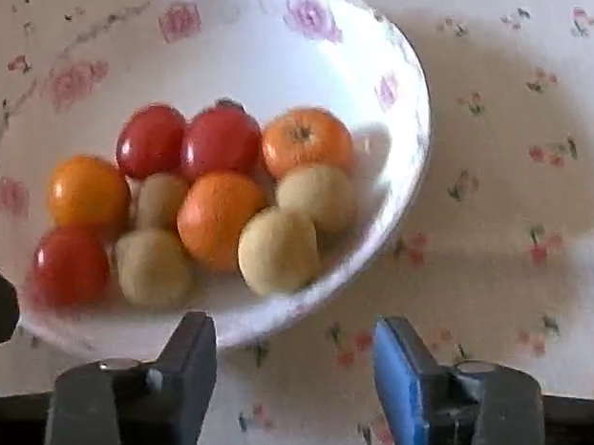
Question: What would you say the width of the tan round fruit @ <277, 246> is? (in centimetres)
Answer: Around 2.5 centimetres

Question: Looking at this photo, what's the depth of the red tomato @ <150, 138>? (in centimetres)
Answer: Around 27.5 centimetres

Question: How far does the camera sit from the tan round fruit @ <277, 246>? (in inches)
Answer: Around 8.8 inches

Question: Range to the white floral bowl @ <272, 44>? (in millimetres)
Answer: Around 318 millimetres

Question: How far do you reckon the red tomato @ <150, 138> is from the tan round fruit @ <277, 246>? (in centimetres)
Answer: Around 8.0 centimetres

